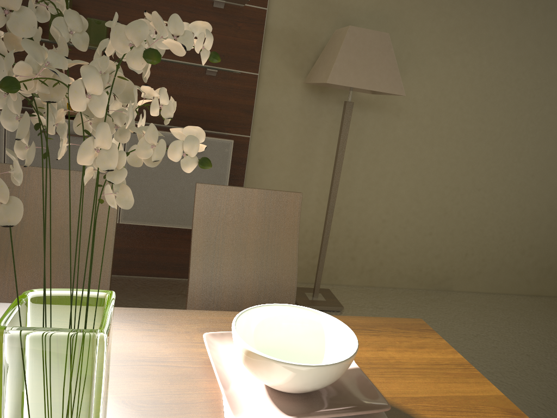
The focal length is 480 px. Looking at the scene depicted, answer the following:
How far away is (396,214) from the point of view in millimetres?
3661

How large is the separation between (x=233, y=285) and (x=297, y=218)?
12.0 inches

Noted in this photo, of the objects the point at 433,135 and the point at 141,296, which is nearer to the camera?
the point at 141,296

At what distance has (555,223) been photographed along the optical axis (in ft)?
13.2

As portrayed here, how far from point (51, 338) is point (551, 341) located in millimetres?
3544

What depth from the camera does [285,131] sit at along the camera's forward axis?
131 inches

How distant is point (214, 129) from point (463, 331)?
213 centimetres

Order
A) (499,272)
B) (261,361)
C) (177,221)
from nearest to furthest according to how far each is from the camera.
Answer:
(261,361) → (177,221) → (499,272)

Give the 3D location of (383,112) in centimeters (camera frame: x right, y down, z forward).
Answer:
(75, -68, 344)

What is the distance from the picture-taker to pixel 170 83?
3.04 metres

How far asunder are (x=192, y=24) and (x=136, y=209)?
7.99 feet

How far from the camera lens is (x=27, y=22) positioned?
40 cm

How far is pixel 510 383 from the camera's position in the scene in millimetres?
2627

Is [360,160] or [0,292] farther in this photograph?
[360,160]

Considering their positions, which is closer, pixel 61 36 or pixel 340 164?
pixel 61 36

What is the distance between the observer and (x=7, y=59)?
0.36 m

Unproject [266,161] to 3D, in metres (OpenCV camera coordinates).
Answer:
(-0.08, -0.33, 3.34)

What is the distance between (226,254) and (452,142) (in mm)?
2627

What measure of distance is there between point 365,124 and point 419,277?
1.32m

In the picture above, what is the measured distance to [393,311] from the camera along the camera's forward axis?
3364mm

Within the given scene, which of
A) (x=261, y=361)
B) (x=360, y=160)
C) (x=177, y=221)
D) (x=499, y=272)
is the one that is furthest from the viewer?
(x=499, y=272)

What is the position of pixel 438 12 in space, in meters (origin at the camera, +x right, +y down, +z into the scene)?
(1.11, -1.36, 3.35)

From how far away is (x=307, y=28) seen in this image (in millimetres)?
3178
